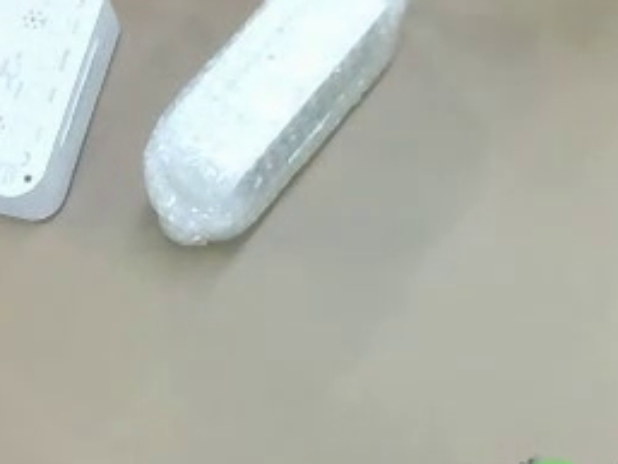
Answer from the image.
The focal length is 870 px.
- How far into the scene is pixel column 390, row 236, counting from the camera?
A: 0.468 m
B: 0.308 m
- A
- Compute the depth of pixel column 282, row 448 in camera coordinates.
A: 1.065 m
B: 1.662 m
C: 0.682 m
D: 0.437 m
- D
- Can you tell how far pixel column 63, row 251 is from the camera?
A: 0.460 m
B: 1.677 m
C: 0.708 m
D: 1.090 m
- A
- Report the depth value at pixel column 506, row 457.
A: 0.204 m
B: 0.946 m
C: 0.440 m
- C
- Pixel column 599, row 308: more than 0.67 m from the lens or not?
A: No
B: Yes
- A
- Now find how far pixel column 25, row 10 is from pixel column 506, row 457.
A: 0.351 m
B: 0.505 m
- A
- How far away does pixel column 335, row 260 sit from the point where this was shot?
A: 0.464 m
B: 0.915 m
C: 3.567 m
D: 1.807 m
- A
